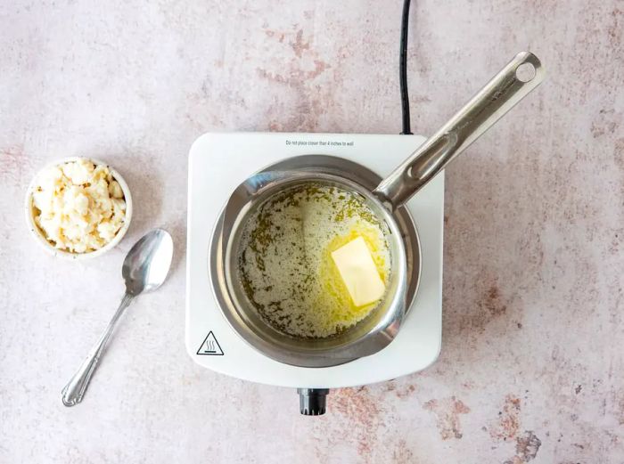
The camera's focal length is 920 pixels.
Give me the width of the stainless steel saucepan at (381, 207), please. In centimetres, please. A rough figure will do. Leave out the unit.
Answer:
14
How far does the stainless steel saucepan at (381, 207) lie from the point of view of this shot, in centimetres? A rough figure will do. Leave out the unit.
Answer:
69
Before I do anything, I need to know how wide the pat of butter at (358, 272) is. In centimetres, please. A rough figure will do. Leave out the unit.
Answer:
3
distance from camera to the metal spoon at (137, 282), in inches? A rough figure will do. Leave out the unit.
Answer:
33
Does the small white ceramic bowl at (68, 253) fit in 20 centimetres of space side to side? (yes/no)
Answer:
yes
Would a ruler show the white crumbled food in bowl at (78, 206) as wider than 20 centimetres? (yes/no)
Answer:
no
